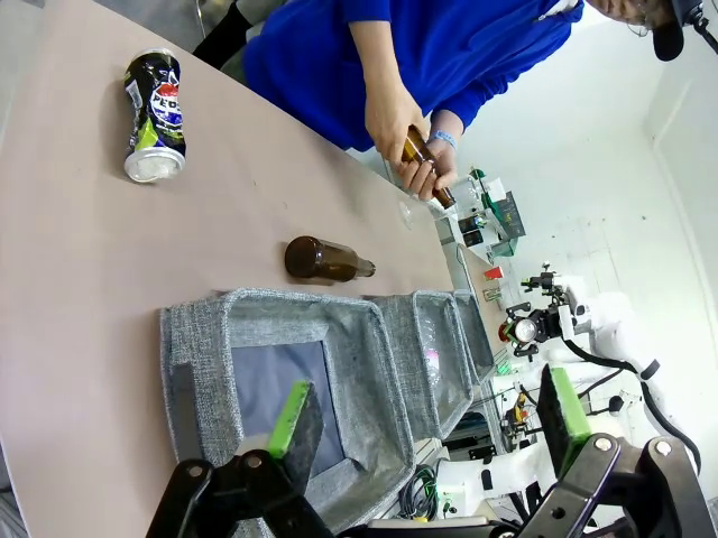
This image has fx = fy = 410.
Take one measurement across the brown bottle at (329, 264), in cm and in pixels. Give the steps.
Physical size ≈ 4.8 cm
Endpoints: (328, 278), (332, 242)
Apparent size = √((332 - 328)² + (278 - 242)²) = 36 px
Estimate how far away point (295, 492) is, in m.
0.086
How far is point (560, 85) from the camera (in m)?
2.401
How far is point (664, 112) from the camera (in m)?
2.387
